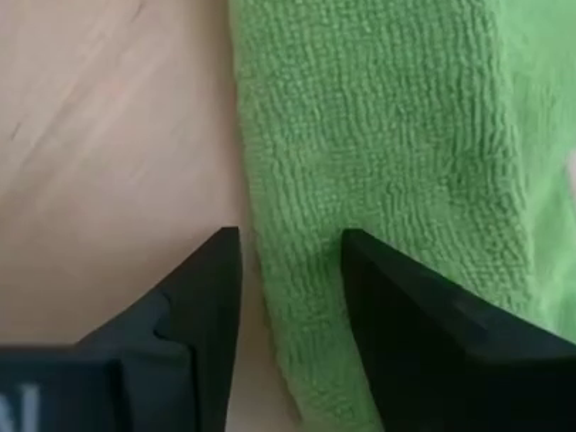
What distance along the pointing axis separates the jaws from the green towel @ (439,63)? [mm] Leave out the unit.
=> 12
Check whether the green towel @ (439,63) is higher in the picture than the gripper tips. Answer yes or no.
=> yes
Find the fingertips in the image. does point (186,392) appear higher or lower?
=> lower
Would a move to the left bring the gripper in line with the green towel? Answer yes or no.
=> no
